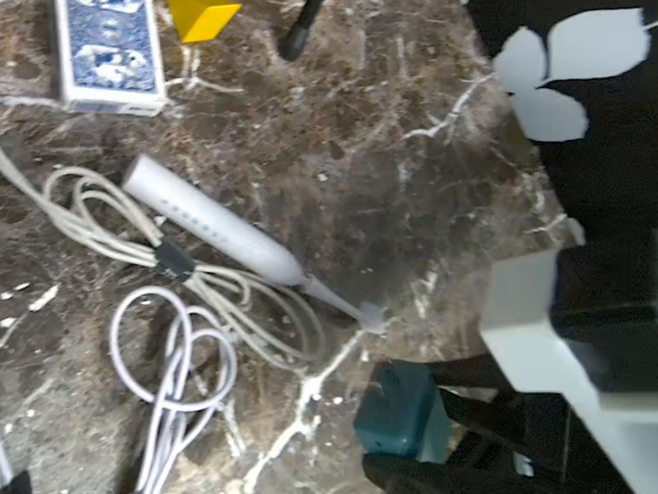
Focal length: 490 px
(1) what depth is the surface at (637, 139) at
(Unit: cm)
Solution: The surface at (637, 139) sits about 65.3 cm away.
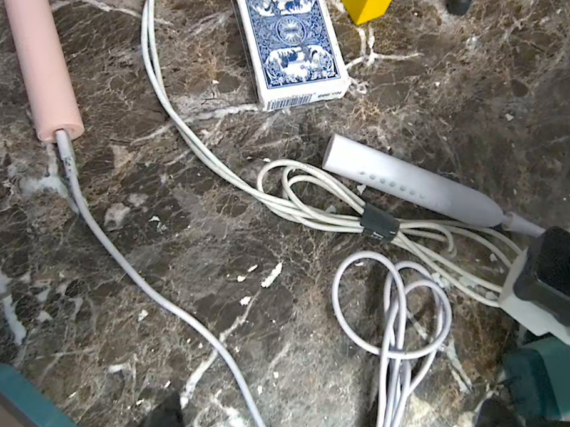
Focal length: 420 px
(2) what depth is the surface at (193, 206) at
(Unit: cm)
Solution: The surface at (193, 206) sits about 28.0 cm away.
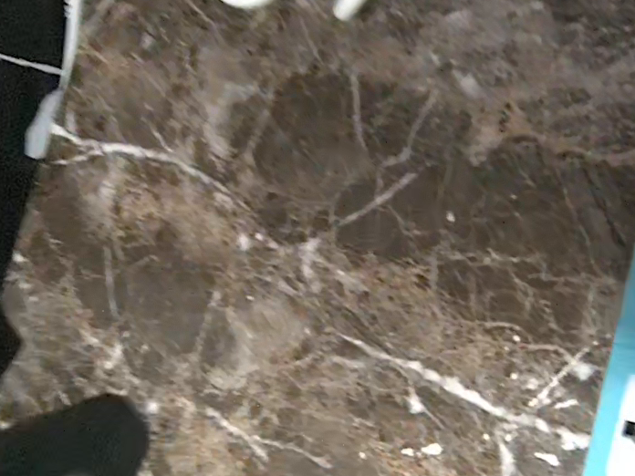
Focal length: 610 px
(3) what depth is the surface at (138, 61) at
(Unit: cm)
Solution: The surface at (138, 61) sits about 39.3 cm away.
